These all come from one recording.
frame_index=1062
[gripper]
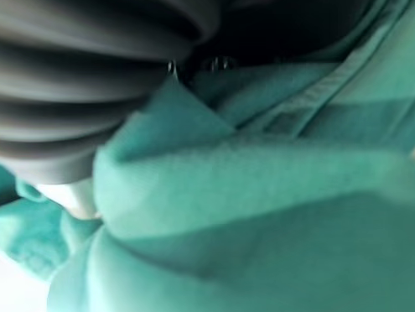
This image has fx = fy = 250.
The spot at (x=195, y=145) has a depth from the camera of 70 millimeters.
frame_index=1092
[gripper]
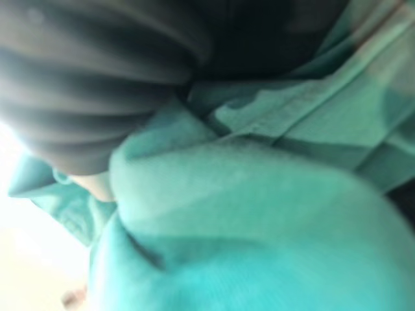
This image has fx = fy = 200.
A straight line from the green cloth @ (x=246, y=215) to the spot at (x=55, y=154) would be 65 millimeters long.
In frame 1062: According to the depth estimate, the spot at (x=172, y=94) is 77 millimeters from the camera.
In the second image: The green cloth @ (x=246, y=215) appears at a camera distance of 58 millimeters.
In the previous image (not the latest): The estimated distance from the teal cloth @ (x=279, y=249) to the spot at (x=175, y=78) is 55 millimeters.
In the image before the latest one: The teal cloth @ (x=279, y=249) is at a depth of 55 millimeters.
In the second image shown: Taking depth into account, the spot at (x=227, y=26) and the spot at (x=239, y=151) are 46 millimeters apart.
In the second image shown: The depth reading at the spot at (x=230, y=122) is 71 millimeters.
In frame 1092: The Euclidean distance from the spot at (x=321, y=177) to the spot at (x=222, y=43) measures 59 millimeters.
